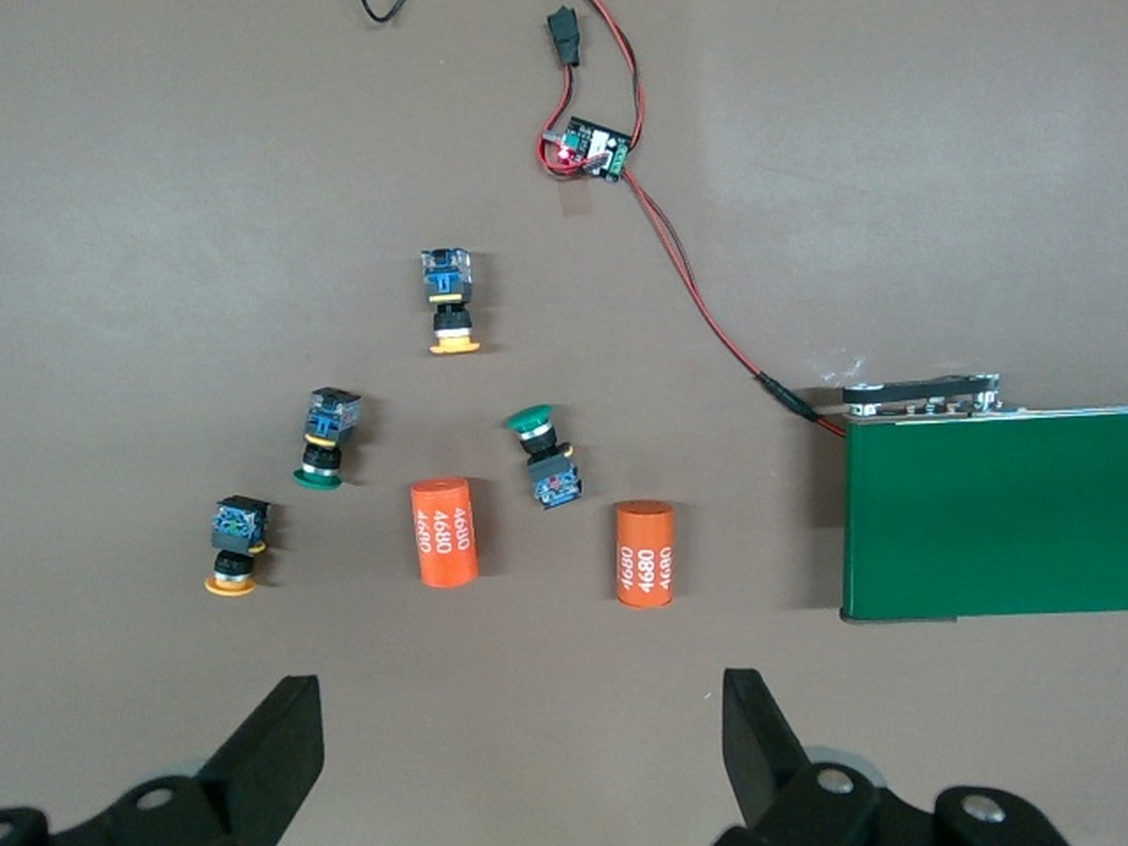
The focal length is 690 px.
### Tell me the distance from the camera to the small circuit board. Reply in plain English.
About 51.1 cm.

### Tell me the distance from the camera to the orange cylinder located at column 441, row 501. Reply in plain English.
About 53.5 cm.

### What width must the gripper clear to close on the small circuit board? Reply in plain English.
About 3.3 cm.

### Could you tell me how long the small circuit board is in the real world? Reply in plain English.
5.0 cm, roughly.

